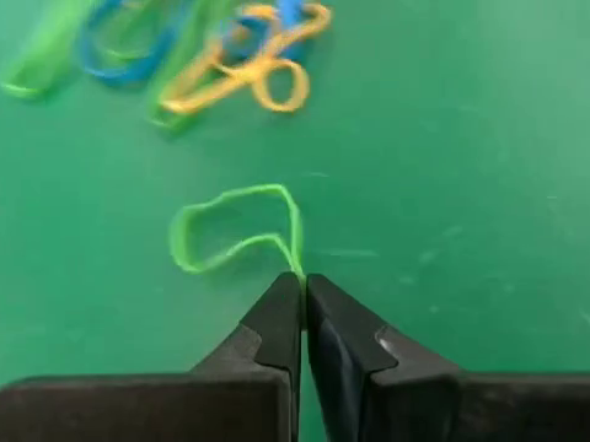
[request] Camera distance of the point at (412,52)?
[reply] 16.3 centimetres.
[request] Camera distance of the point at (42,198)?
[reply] 16.7 centimetres.
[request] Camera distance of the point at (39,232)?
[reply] 16.0 centimetres.
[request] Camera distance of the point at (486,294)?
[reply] 12.3 centimetres.
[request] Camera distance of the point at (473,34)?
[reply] 16.1 centimetres.
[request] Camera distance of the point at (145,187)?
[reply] 16.0 centimetres.
